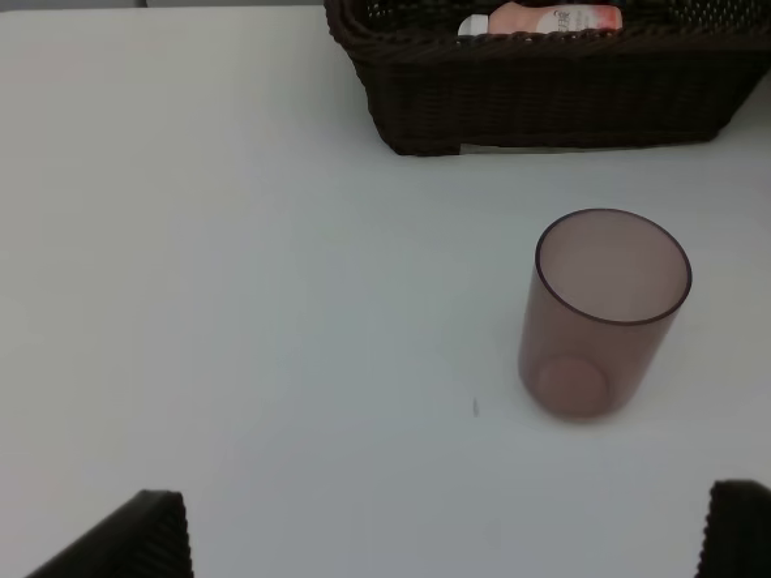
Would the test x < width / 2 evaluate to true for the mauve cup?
no
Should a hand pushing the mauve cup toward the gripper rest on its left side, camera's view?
no
